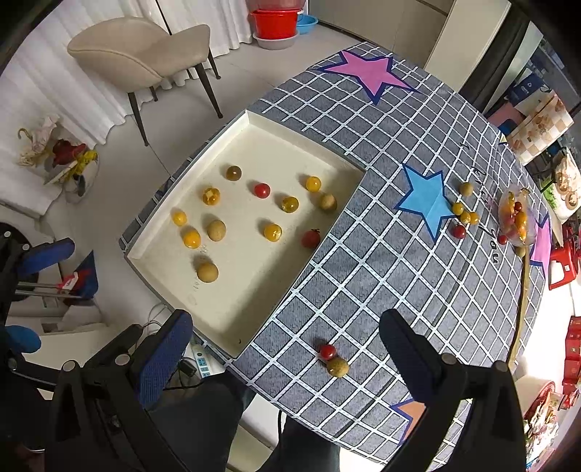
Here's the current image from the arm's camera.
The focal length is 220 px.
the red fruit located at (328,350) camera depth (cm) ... 25.1
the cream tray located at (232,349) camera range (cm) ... 25.5
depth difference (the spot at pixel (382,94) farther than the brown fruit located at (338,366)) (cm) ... 10.7
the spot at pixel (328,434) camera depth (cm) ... 23.1
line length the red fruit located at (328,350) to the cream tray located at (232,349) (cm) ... 11.8
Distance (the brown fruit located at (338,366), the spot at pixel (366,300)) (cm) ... 9.3
